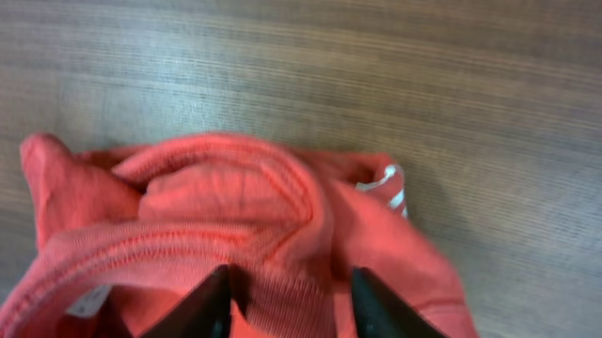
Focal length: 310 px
1. When you look at this photo, can you tell me which of the two, the point at 222,56 or the point at 14,190, is positioned farther away from the camera that took it?
[A] the point at 222,56
[B] the point at 14,190
[B]
2. Need to know the nearer one: the point at 169,135 or the point at 530,130.
[A] the point at 169,135
[B] the point at 530,130
[B]
3. Is it the point at 162,34 or the point at 97,243 that's farther from the camera?
[A] the point at 97,243
[B] the point at 162,34
[B]
